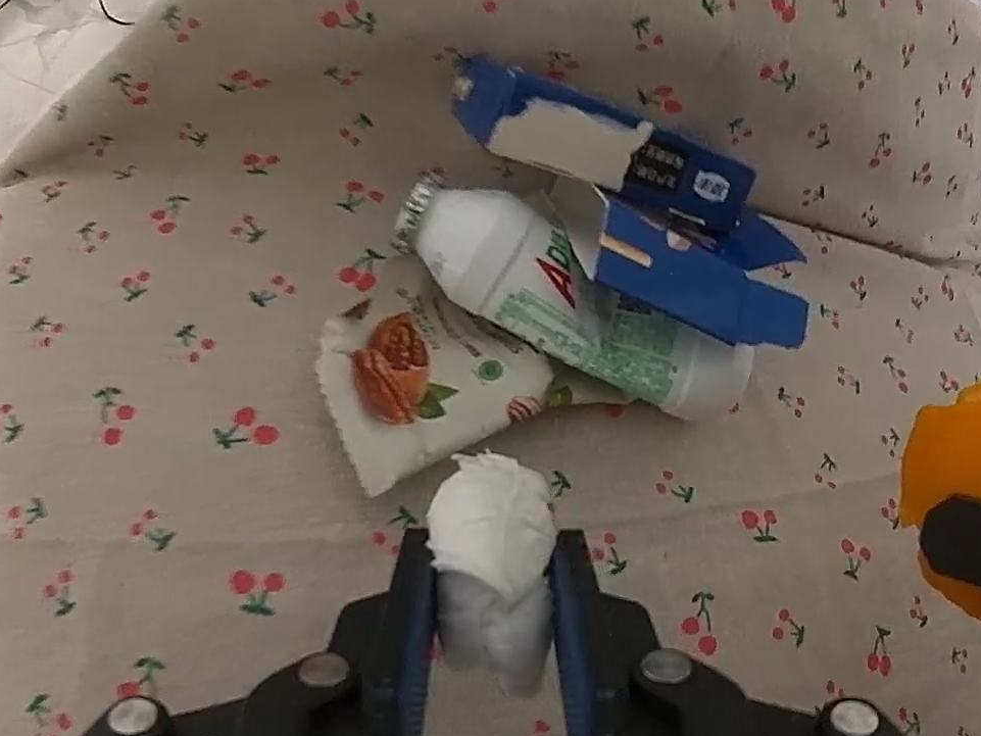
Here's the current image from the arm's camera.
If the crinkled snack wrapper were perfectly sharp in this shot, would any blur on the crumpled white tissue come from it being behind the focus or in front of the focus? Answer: In front of the focus.
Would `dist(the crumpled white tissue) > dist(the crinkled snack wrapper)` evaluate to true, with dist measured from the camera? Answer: No.
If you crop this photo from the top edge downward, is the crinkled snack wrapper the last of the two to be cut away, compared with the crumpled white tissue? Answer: No.
